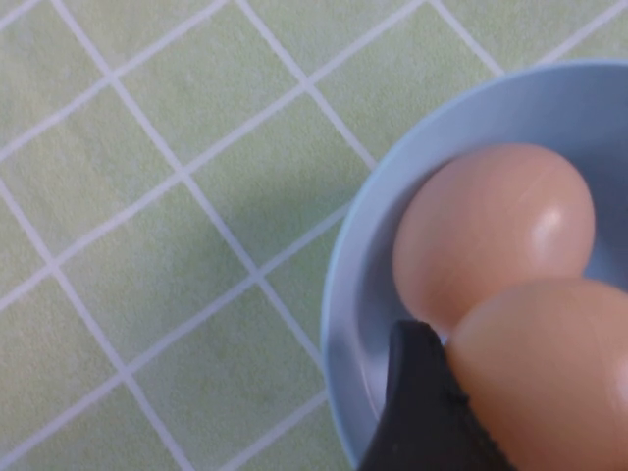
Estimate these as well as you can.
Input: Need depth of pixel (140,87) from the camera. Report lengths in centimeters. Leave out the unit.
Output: 21.2
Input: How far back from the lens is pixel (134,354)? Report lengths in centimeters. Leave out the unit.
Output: 19.0
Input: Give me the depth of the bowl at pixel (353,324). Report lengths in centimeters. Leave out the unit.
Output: 15.1
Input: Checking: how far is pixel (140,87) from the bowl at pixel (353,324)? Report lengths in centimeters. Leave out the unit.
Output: 12.0
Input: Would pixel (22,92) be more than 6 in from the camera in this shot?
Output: Yes
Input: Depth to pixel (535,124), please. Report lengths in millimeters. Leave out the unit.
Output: 157
